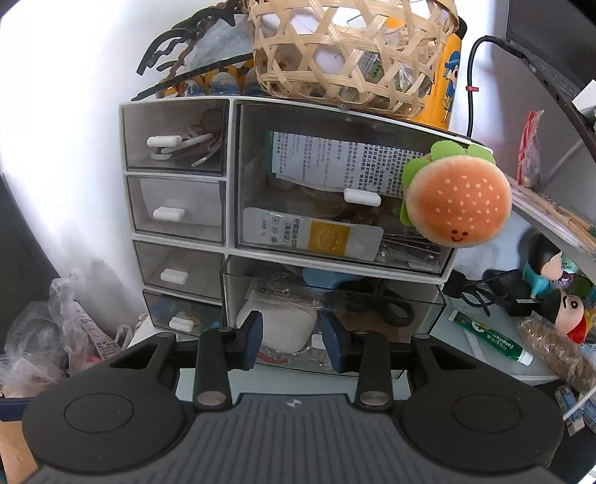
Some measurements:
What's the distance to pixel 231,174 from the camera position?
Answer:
145 millimeters
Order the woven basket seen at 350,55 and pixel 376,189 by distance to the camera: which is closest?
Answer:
the woven basket seen at 350,55
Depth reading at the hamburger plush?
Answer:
112 millimeters
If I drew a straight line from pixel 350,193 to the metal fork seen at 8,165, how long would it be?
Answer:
not visible
